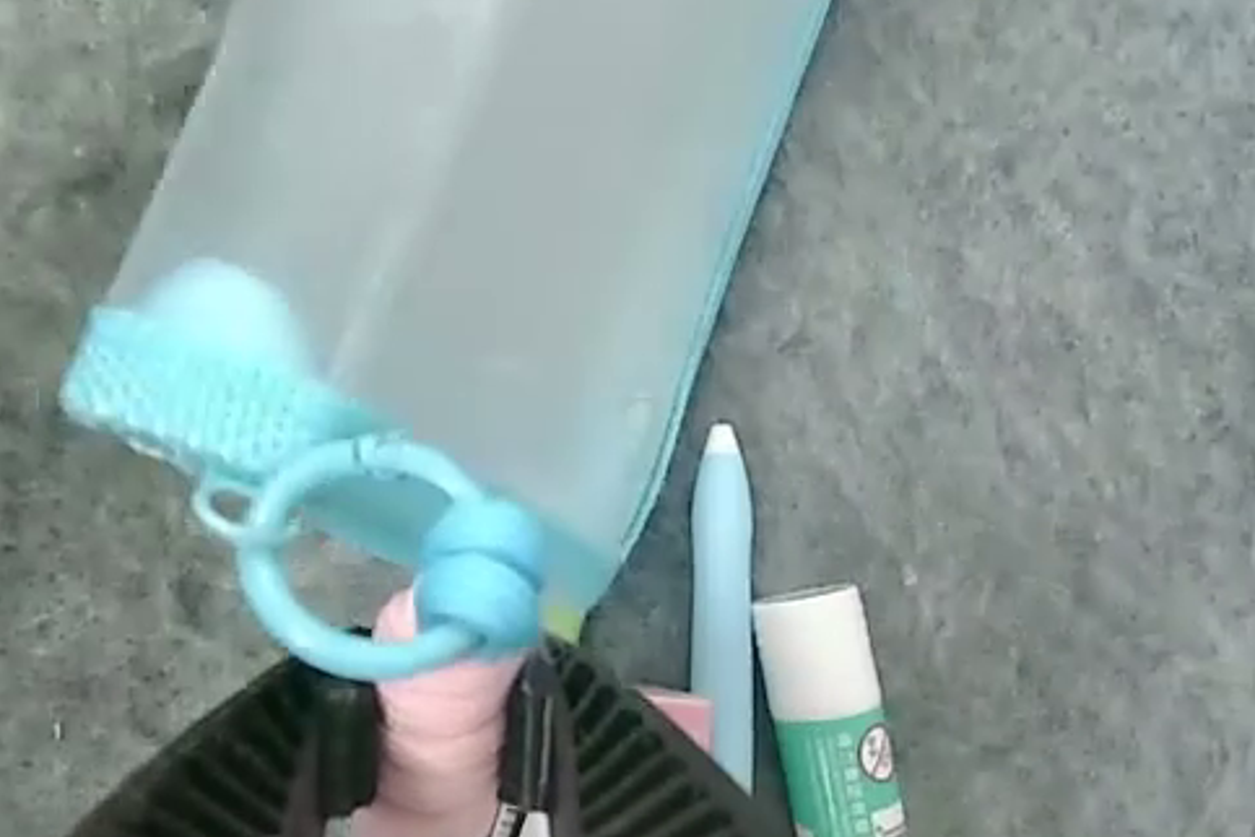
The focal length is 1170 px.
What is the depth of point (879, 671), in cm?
22.7
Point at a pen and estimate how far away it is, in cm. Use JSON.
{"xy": [718, 612], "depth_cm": 21.5}
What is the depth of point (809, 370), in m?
0.230
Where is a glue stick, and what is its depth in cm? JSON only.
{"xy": [840, 768], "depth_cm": 20.7}
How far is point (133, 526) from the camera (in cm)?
20.5
